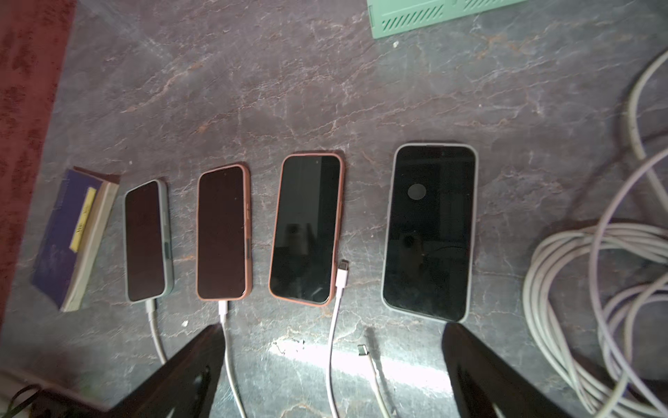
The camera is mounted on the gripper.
The lateral move that lines the hand up with the phone at [435, 171] is 0.099 m right.
The up/down move of the end effector in its own frame that lines it up with the phone at [435, 171] is 0.015 m up.
The axial distance from the jaws to the phone at [435, 171] is 0.152 m.
